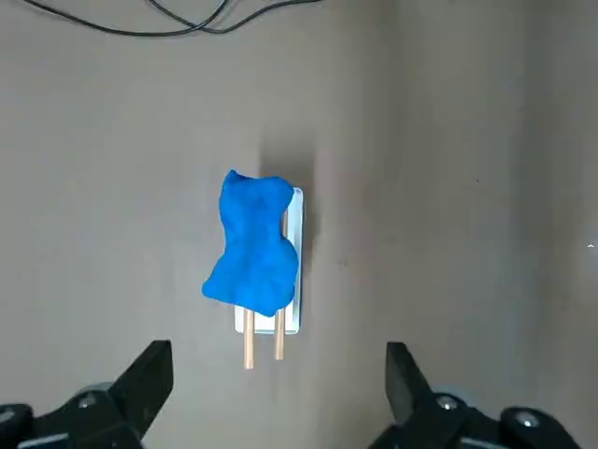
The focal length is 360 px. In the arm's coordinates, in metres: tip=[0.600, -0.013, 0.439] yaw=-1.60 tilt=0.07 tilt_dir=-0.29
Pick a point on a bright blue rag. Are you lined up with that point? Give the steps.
Bright blue rag: at (254, 273)
Going straight down, the gripper lands at: (293, 257)
Offset right in the picture ~ -0.046 m
Offset up in the picture ~ -0.015 m
Picture right, in the arm's axes = (cos(yaw), sin(yaw)) = (cos(-1.60), sin(-1.60)) = (-0.029, -1.000)
Picture up, in the arm's axes = (-sin(yaw), cos(yaw)) = (1.000, -0.029)
Move = offset right * picture right + offset up * picture up = -0.046 * (-0.029, -1.000) + (-0.015) * (1.000, -0.029) = (-0.014, 0.046) m
New position = tip + move = (0.600, -0.013) + (-0.014, 0.046) = (0.586, 0.033) m
Distance to move = sqrt((-0.014)**2 + 0.046**2) = 0.048 m
Lined up (within 0.02 m)? 0.048 >= 0.02, so no
